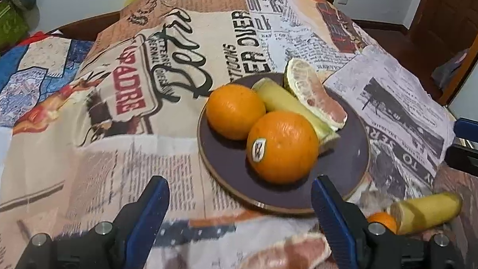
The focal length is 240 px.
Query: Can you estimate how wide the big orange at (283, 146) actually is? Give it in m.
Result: 0.06 metres
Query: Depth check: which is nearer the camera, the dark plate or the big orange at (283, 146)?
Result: The big orange
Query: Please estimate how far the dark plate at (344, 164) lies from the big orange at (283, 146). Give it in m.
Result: 0.10 metres
